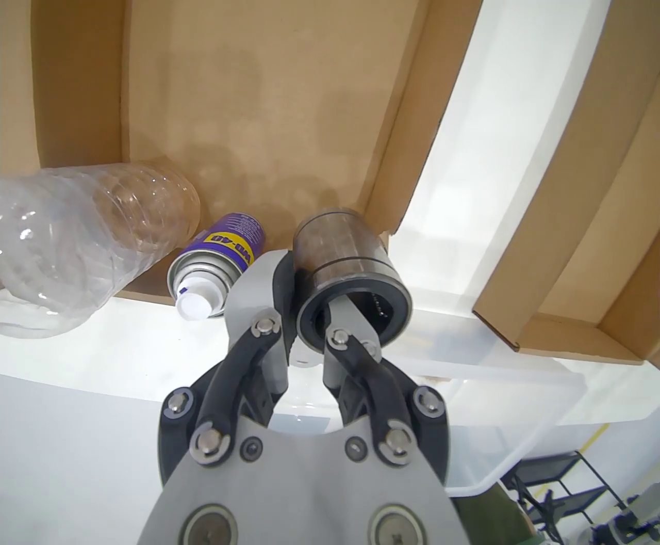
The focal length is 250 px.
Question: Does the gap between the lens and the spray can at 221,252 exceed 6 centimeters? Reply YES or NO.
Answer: YES

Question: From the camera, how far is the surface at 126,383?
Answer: about 29.4 centimeters

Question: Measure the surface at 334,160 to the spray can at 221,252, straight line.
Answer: about 12.0 centimeters

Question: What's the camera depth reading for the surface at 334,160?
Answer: about 19.6 centimeters

